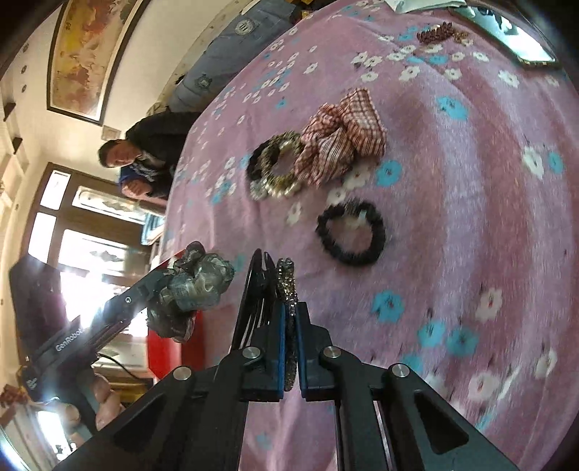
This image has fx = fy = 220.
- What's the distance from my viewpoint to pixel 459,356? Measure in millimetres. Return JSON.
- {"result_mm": 90}
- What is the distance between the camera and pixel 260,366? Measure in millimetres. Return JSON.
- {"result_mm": 77}
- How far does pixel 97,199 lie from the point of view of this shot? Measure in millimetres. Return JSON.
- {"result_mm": 2651}
